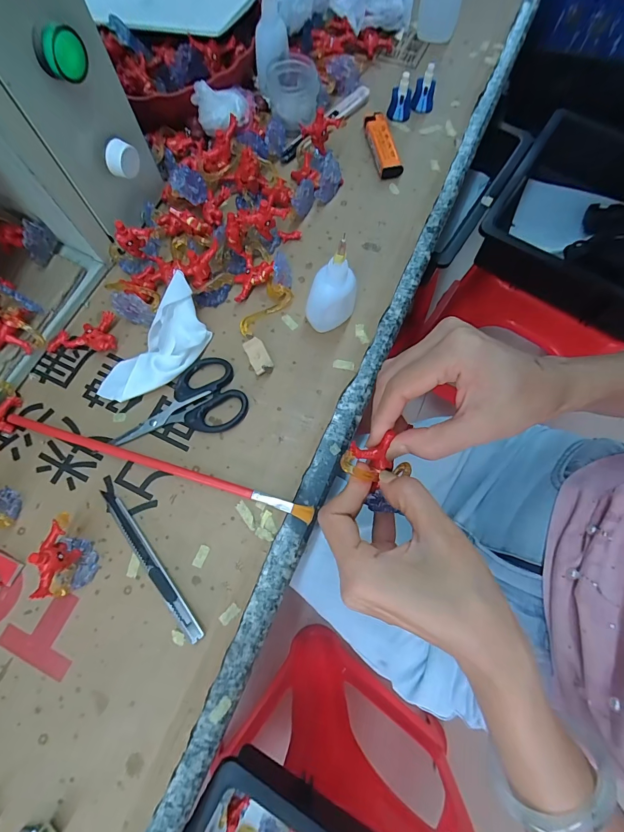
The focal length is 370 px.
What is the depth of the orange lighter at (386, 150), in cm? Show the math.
Edge pixels: (372, 114), (394, 178)
Real size across the view ~ 7.0 cm
Size in the image = sqrt((394 - 372)**2 + (178 - 114)**2) = 68 px
Depth = focal length * real size / size in the image = 370 * 7.0 / 68 = 38.1 cm
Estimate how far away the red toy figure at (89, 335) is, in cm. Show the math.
Edge pixels: (47, 346), (117, 345)
Real size across the view ~ 6.2 cm
Size in the image = sqrt((117 - 47)**2 + (346 - 345)**2) = 70 px
Depth = focal length * real size / size in the image = 370 * 6.2 / 70 = 32.8 cm
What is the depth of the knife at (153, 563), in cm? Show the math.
Edge pixels: (105, 489), (199, 640)
Real size across the view ~ 13.2 cm
Size in the image = sqrt((199 - 105)**2 + (640 - 489)**2) = 178 px
Depth = focal length * real size / size in the image = 370 * 13.2 / 178 = 27.4 cm
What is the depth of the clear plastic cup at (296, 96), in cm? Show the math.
Edge pixels: (293, 53), (293, 130)
Real size across the view ~ 8.0 cm
Size in the image = 130 - 53 = 77 px
Depth = focal length * real size / size in the image = 370 * 8.0 / 77 = 38.4 cm
